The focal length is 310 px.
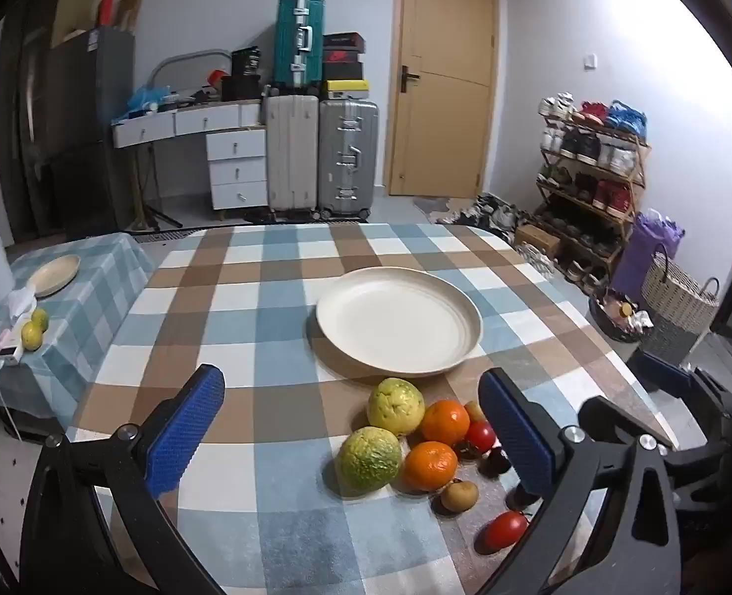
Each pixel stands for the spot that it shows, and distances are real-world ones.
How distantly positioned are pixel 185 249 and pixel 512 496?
2.016 ft

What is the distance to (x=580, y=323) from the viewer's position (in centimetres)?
40.5

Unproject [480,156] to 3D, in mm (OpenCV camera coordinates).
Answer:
(1043, -1237, 2391)

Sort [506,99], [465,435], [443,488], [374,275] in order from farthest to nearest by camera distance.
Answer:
[506,99] > [374,275] > [465,435] > [443,488]

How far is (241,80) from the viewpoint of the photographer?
1.293 metres

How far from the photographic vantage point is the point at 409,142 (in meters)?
2.187

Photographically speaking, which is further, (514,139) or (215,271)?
(514,139)

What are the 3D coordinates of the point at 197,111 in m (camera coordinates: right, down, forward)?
(-0.941, -1.033, 1.283)

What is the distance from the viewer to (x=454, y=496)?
0.606ft

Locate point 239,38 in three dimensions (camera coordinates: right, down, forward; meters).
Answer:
(-0.845, -1.757, 1.377)

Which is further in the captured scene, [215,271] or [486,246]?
[486,246]

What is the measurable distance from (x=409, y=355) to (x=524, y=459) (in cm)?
26.0

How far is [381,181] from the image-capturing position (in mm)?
2341

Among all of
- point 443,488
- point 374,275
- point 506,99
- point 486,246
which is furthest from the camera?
point 506,99

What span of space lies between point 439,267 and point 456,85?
227.7 cm

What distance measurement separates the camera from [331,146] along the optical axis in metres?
1.600

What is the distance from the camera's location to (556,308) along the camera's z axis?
435 mm

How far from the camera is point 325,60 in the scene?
4.681ft

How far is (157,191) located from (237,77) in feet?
3.537

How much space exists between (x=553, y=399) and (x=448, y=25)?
8.683 ft

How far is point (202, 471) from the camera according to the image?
19.7 centimetres

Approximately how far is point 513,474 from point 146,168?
8.168 ft
